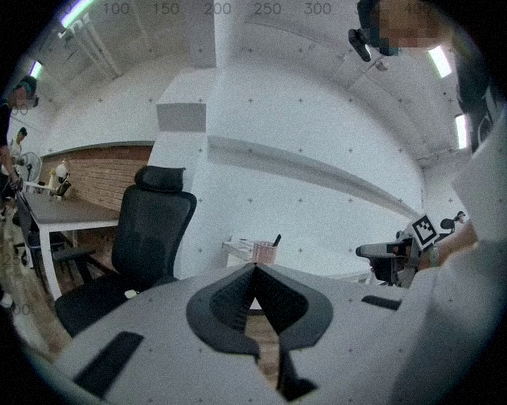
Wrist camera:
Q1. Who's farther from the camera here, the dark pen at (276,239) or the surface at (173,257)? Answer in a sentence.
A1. That's the surface at (173,257).

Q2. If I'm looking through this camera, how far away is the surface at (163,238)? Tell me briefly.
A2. 0.520 m, roughly.

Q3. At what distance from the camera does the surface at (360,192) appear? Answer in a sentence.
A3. That's 1.189 m.

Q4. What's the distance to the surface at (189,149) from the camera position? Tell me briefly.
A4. Estimated at 0.745 m.

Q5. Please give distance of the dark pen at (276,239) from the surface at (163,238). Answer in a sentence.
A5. The distance is about 0.565 m.

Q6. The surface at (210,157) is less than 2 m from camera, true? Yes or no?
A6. yes

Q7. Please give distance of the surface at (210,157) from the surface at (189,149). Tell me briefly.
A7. Roughly 0.224 m.

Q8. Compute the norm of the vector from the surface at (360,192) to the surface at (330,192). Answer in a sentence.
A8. They're about 0.539 m apart.

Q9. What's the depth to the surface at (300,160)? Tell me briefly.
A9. Looks like 0.988 m.

